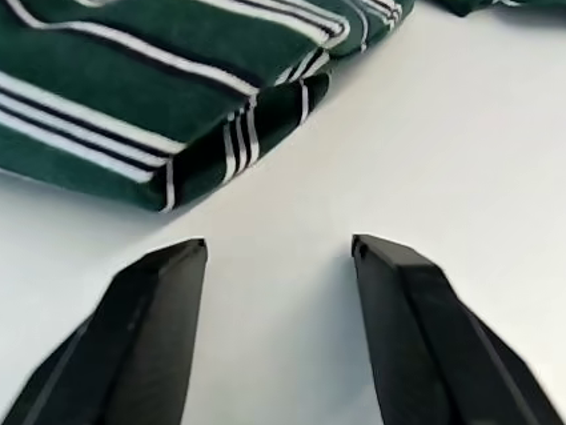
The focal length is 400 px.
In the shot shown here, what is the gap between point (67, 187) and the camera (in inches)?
4.12

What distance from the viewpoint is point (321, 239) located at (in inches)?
4.60

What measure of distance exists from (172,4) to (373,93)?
74mm

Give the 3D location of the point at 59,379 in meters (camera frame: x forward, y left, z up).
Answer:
(0.062, 0.033, -0.025)

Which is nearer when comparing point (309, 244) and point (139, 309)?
point (139, 309)

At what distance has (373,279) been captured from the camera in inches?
3.29

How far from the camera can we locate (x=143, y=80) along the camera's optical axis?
97 mm

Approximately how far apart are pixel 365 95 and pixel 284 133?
0.120ft

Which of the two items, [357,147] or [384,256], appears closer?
[384,256]

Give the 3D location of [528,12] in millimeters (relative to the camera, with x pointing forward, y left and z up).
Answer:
(167, -105, 85)

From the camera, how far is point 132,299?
0.070 meters

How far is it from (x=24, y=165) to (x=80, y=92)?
2.4 centimetres

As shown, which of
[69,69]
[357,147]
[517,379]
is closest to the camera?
[517,379]

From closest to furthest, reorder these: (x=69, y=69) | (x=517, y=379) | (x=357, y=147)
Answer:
(x=517, y=379), (x=69, y=69), (x=357, y=147)

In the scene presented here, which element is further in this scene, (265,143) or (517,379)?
(265,143)

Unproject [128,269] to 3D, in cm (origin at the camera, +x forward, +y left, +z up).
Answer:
(7.8, 2.9, -1.1)

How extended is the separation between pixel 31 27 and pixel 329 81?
89 millimetres

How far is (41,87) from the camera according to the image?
0.314 feet

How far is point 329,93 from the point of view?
0.461ft

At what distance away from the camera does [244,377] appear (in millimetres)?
99

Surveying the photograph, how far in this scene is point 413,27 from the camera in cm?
15.9

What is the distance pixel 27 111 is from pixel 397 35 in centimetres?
13.0

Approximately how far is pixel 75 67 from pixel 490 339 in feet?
0.339
